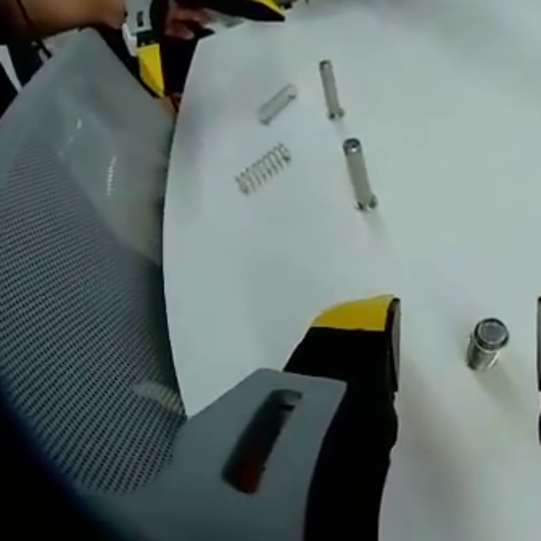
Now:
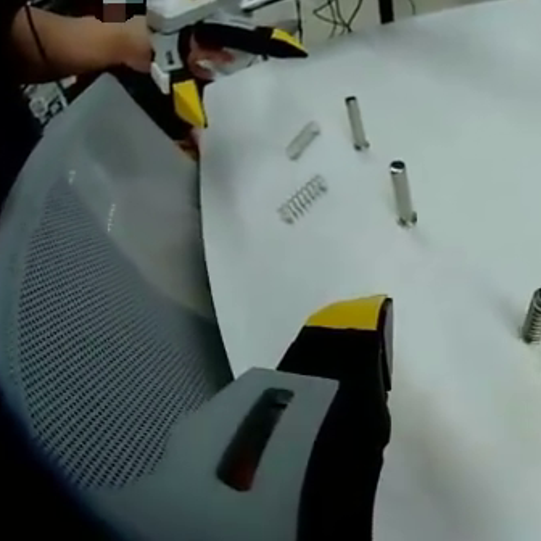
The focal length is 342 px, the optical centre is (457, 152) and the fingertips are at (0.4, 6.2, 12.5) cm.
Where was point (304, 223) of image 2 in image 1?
[261, 194]
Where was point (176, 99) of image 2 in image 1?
[140, 62]
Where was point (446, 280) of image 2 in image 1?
[399, 277]
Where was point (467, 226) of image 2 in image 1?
[433, 216]
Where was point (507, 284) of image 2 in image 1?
[468, 289]
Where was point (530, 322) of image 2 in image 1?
[482, 326]
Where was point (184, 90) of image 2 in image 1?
[147, 55]
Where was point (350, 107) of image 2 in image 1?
[323, 72]
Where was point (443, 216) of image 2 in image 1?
[407, 201]
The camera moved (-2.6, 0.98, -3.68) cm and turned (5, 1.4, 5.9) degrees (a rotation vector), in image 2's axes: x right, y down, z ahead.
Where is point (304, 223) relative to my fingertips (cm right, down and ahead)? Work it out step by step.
In image 1: (261, 194)
Lens distortion: too large to triangulate
Estimated depth ≈ 26.9 cm
Right of the camera ≈ -13.2 cm
Down from the camera ≈ 6.1 cm
Offset = (right, down, depth) − fingertips = (-13.2, 6.1, 26.9) − (0.4, 6.2, 12.5) = (-13.6, -0.1, 14.4) cm
Between the fingers? no
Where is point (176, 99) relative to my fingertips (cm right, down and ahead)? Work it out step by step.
In image 1: (140, 62)
Lens distortion: too large to triangulate
Estimated depth ≈ 20.2 cm
Right of the camera ≈ -22.5 cm
Down from the camera ≈ -4.3 cm
Offset = (right, down, depth) − fingertips = (-22.5, -4.3, 20.2) − (0.4, 6.2, 12.5) = (-22.9, -10.5, 7.7) cm
Between the fingers? no
